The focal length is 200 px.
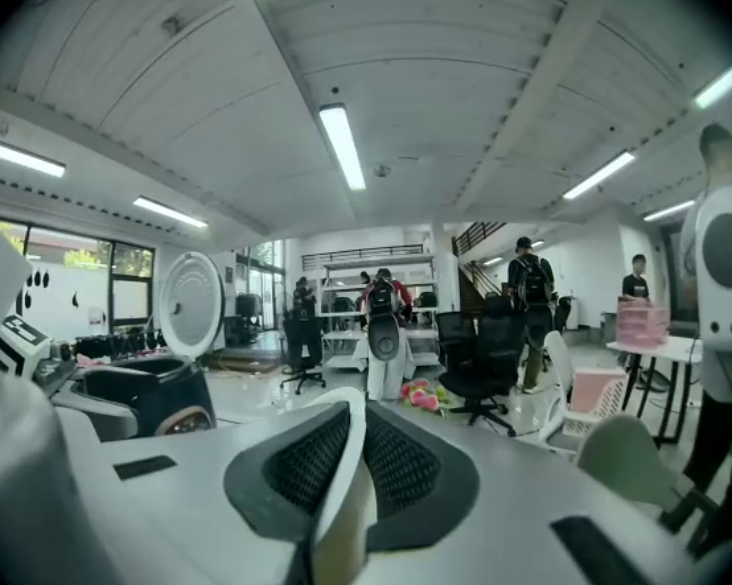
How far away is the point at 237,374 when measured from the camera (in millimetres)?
3011

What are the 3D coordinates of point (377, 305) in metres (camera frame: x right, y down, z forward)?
(0.116, 0.136, 2.039)

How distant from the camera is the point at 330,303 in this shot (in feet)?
11.246

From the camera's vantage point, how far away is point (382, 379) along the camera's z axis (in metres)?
2.038

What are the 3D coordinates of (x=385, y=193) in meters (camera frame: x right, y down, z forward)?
(0.309, -1.580, 3.013)

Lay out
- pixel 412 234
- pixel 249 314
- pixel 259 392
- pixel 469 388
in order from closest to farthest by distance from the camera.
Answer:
pixel 469 388 → pixel 259 392 → pixel 249 314 → pixel 412 234

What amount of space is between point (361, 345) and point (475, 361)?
4.407 feet

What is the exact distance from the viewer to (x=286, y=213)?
3.325m

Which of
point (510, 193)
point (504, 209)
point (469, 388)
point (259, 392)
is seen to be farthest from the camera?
point (504, 209)

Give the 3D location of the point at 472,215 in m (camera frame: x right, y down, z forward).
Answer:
(2.032, -1.480, 3.474)

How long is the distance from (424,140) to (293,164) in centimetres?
153.0

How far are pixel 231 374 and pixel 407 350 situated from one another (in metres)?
3.081

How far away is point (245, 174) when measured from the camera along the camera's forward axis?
2.120 meters

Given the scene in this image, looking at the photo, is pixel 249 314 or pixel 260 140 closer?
pixel 260 140

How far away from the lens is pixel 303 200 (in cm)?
294.5

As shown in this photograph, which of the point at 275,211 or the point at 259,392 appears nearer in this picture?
the point at 259,392

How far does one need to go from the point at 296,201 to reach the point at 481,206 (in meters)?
3.344

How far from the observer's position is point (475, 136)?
1770 mm

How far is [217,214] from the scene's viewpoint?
8.724 ft

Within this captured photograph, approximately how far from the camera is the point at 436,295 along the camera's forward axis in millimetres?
3235

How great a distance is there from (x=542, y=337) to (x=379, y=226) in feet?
9.939

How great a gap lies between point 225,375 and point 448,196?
498.9 cm

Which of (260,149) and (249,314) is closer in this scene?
(260,149)
